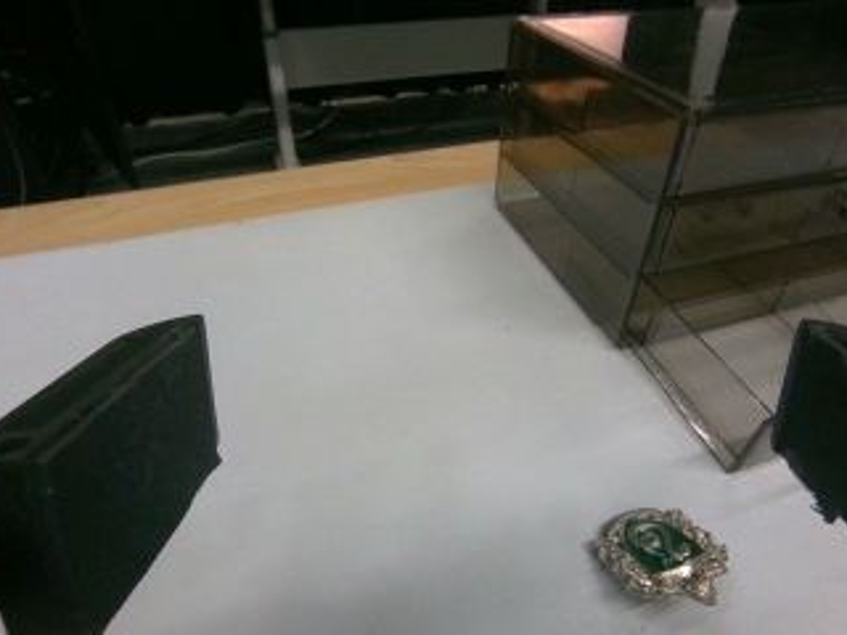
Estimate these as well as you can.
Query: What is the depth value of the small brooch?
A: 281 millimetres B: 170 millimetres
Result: B
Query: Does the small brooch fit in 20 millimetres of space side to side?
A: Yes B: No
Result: B
